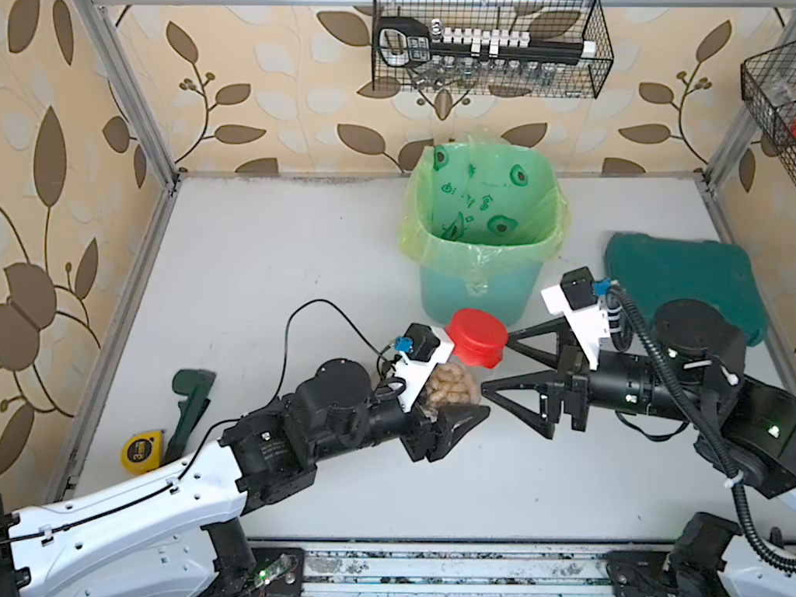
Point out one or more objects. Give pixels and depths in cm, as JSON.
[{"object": "aluminium base rail", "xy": [580, 580], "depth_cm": 76.1}, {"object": "yellow tape measure", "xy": [141, 451], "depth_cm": 84.2}]
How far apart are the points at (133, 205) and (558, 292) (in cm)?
86.6
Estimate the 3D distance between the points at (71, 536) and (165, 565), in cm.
17.0
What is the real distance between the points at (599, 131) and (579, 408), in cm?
77.4
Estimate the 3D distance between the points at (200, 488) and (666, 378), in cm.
40.4
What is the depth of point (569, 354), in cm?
55.8
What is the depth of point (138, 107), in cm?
110.9
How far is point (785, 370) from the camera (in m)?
0.983
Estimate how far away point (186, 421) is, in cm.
87.7
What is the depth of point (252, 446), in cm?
55.9
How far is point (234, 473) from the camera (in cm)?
53.1
